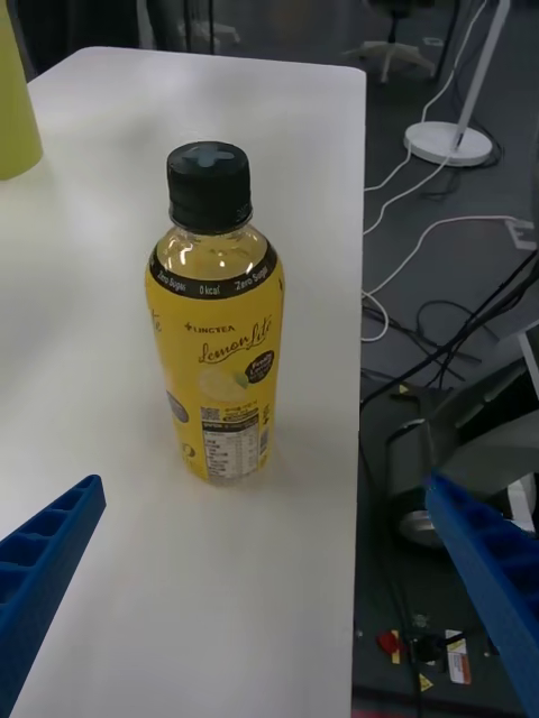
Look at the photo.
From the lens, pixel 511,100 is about 281.7 cm away.
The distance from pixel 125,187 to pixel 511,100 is 321.8 cm.
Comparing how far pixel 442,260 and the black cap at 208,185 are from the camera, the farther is pixel 442,260.
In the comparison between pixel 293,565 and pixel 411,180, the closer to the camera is pixel 293,565.
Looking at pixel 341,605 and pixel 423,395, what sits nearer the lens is pixel 341,605.
